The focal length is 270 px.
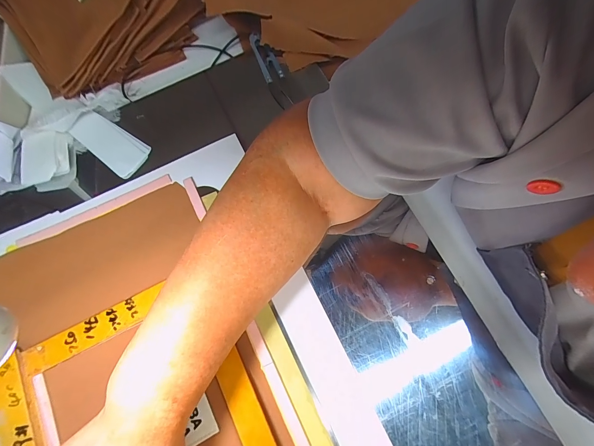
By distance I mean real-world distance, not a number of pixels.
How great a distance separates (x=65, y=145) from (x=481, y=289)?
467mm

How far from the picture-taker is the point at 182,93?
1.113ft

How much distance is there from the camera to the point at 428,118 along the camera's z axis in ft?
0.52

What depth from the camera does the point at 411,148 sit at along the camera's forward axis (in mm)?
170

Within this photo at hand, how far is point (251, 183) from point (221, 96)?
0.21 m

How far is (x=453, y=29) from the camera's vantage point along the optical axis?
0.458 feet

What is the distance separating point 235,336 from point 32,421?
7.65 inches

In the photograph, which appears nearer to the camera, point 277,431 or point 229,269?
point 229,269

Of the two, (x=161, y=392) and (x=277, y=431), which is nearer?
(x=161, y=392)

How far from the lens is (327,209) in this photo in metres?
0.23

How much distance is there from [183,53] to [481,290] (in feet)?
1.46

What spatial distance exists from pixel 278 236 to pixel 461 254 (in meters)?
0.19

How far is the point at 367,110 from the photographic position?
0.17m

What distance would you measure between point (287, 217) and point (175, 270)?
9.6cm

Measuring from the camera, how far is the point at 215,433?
0.23m

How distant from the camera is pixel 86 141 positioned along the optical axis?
30.0 centimetres

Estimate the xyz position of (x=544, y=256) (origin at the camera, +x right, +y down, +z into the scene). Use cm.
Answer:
(17.7, 2.4, 19.4)

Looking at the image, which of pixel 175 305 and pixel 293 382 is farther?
pixel 293 382

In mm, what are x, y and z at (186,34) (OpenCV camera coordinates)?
(-143, -243, 352)

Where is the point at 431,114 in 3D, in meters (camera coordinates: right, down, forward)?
(0.078, -0.063, 0.157)

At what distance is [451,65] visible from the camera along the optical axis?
0.14 meters

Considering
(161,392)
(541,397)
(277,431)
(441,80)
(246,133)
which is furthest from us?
(246,133)

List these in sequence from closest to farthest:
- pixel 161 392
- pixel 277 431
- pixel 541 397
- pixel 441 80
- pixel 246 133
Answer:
1. pixel 441 80
2. pixel 161 392
3. pixel 277 431
4. pixel 541 397
5. pixel 246 133
